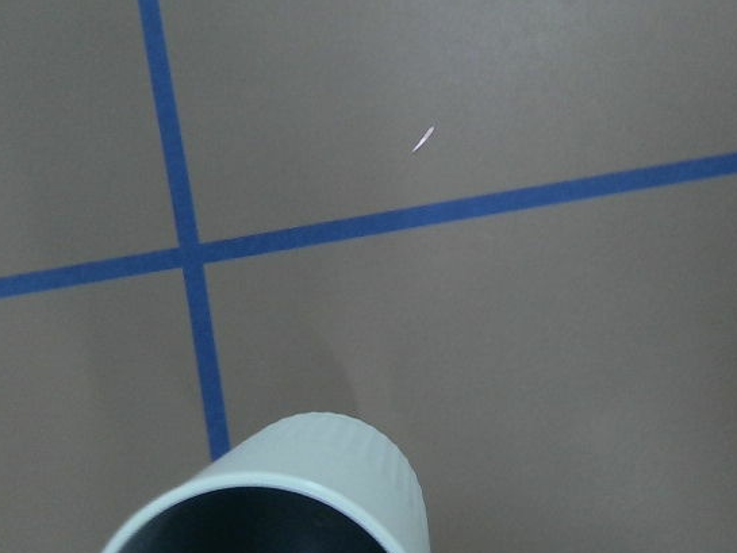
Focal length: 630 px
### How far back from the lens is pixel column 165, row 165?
Around 30.2 cm

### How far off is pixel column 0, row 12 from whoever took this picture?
Around 31.3 cm

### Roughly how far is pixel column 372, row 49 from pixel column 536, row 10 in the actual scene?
Around 8.0 cm

